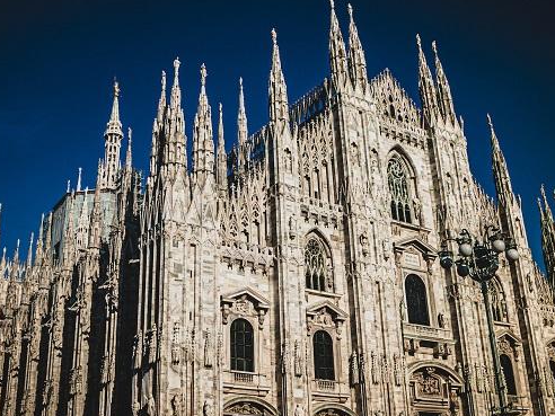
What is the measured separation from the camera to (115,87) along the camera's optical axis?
57.8m

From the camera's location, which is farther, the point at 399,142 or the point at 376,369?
the point at 399,142

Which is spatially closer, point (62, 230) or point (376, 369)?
point (376, 369)

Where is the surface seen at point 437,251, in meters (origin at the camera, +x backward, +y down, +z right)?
(-39.13, 2.57, 9.33)

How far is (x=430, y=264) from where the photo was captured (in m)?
39.0

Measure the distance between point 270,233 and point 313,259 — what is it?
9.96 ft

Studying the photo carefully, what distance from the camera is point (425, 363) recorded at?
35.4 meters

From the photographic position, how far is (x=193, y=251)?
28.9 meters

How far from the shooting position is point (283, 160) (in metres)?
34.1

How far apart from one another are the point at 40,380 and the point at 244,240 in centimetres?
1855

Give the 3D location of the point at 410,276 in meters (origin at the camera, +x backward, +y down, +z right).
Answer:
(-38.24, 3.95, 7.59)

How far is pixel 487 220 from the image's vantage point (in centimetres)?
4316

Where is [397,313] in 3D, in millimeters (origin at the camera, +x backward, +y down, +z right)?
(-35041, 5582, 6302)

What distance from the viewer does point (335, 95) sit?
128ft

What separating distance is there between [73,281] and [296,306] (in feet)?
52.8

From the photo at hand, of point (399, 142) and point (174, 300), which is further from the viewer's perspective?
point (399, 142)

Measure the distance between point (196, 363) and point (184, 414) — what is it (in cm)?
208

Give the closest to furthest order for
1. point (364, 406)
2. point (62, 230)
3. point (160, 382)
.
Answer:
1. point (160, 382)
2. point (364, 406)
3. point (62, 230)

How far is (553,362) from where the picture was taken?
138 ft

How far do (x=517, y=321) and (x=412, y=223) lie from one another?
29.2 feet

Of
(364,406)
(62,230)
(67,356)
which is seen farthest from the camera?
(62,230)

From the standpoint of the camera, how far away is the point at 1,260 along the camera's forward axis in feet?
186

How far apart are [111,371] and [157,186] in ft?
29.4
